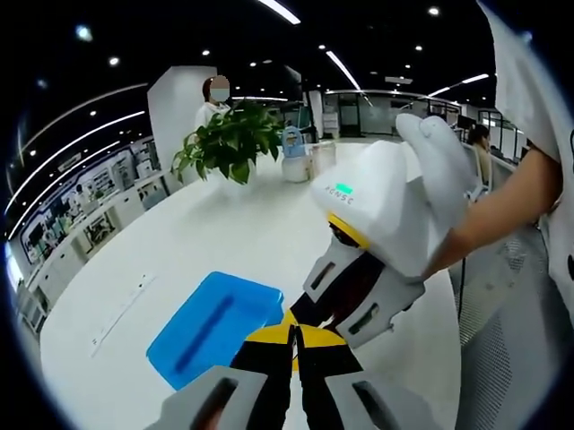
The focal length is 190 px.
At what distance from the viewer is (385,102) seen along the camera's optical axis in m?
4.023

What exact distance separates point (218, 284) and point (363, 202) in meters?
0.252

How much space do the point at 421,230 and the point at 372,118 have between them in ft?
19.114

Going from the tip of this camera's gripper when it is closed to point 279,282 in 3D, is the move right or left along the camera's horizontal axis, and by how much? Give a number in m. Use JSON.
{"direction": "left", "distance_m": 0.031}

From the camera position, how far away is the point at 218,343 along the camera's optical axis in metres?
0.210

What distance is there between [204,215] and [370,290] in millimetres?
572

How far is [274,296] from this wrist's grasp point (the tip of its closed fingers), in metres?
0.112

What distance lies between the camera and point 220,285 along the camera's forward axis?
0.259 meters

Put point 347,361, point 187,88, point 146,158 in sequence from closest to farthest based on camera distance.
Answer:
point 347,361 → point 187,88 → point 146,158

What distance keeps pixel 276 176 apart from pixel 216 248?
467 millimetres

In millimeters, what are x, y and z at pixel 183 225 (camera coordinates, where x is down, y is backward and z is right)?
(-16, -529, -363)

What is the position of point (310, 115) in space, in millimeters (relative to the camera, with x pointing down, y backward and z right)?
(-1138, -1603, 145)

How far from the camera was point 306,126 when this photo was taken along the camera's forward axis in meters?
1.630

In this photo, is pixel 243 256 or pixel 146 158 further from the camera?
pixel 146 158

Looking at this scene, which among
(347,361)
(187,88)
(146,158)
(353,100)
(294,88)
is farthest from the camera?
(353,100)

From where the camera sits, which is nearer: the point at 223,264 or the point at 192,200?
the point at 223,264

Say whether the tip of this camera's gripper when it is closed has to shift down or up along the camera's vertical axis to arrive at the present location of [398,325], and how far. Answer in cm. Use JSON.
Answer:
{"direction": "down", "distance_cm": 6.8}

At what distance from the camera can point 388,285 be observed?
10.8 centimetres

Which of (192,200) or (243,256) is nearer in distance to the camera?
(243,256)

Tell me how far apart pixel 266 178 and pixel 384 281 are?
2.393ft

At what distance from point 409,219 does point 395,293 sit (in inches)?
2.36

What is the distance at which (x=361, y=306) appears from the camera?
11.6 centimetres

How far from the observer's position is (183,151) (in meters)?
0.505

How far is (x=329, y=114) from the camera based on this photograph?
4483 millimetres

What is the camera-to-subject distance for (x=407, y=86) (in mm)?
3234

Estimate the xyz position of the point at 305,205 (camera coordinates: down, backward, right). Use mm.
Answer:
(-68, -517, 26)

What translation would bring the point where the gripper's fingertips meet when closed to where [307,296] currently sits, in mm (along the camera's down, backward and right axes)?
(-3, -37, 6)
